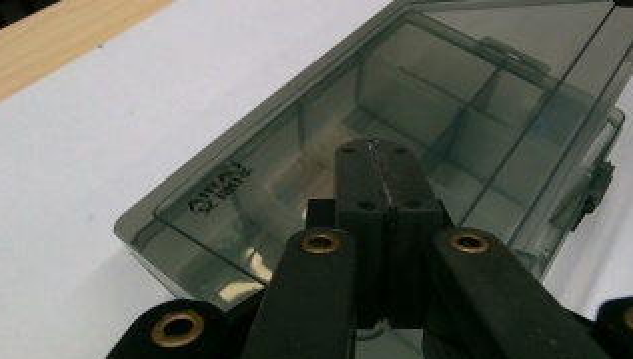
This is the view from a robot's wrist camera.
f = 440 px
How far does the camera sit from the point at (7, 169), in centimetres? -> 24.1
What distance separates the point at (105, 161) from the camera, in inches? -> 9.6
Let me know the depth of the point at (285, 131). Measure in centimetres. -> 21.0
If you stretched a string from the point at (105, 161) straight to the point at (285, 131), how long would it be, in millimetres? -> 106
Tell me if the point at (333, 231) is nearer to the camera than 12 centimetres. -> Yes.
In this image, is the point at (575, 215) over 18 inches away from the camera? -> No.
